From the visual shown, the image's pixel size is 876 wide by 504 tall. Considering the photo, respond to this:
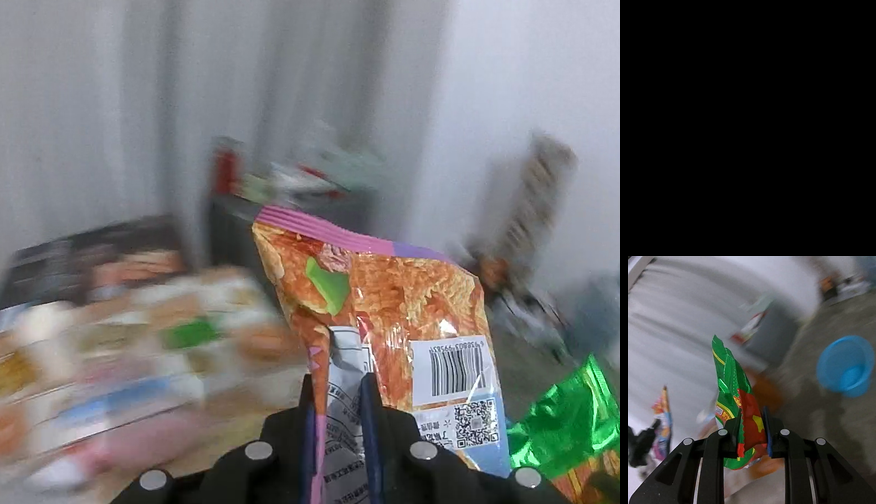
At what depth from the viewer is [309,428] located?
0.09m

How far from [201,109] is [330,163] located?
0.49 meters

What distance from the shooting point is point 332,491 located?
96mm

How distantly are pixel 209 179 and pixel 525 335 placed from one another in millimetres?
1393

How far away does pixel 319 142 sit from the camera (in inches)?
49.15

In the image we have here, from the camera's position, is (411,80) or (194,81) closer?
(194,81)

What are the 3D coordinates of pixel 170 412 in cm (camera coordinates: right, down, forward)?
(-16.2, 17.5, 33.4)

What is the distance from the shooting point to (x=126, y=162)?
88.4 centimetres

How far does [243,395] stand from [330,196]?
916mm

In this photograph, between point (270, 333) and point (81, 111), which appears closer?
point (270, 333)

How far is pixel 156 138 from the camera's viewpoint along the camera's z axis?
917mm

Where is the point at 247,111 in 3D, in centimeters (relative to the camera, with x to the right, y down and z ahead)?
(-22.9, -51.7, 116.2)

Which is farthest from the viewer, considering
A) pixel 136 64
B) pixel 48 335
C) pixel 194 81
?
pixel 194 81

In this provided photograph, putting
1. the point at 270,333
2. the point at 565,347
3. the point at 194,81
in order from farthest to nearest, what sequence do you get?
the point at 565,347 > the point at 194,81 > the point at 270,333

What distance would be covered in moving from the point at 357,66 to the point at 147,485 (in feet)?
5.07

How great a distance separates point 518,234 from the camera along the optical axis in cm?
127.5

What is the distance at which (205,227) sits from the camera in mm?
1181

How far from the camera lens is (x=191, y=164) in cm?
103.9

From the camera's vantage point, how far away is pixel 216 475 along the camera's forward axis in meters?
0.06

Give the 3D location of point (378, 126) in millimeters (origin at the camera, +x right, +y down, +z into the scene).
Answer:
(277, -534, 1335)

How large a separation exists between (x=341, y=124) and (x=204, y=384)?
51.37 inches

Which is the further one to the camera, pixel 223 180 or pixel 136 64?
pixel 223 180

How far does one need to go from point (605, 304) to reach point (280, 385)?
1.33 meters
